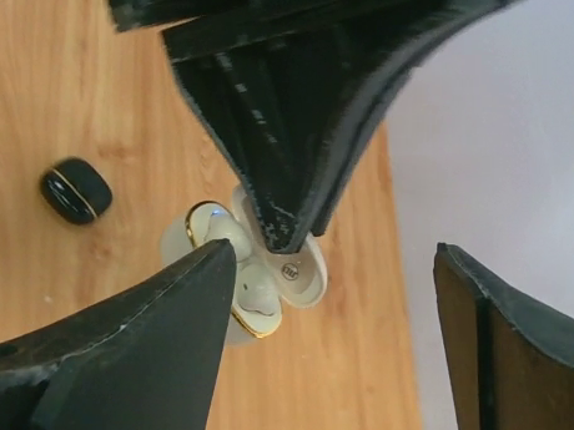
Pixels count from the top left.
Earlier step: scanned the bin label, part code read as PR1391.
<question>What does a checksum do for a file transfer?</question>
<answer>It lets you check whether the data was corrupted or changed along the way.</answer>
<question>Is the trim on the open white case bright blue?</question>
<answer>No, the trim on it is gold-coloured.</answer>
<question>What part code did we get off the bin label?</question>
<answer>The part code from the bin label was PR1391.</answer>
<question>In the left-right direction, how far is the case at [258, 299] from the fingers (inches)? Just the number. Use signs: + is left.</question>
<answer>+1.1</answer>
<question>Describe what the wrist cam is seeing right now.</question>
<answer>A dark gripper reaches over a wood-grain surface toward an open white earbud-style case with gold-coloured trim. A small black rounded item with a light stripe sits off to the left. A plain pale area fills the upper right.</answer>
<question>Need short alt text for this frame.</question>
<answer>Gripper over open white case</answer>
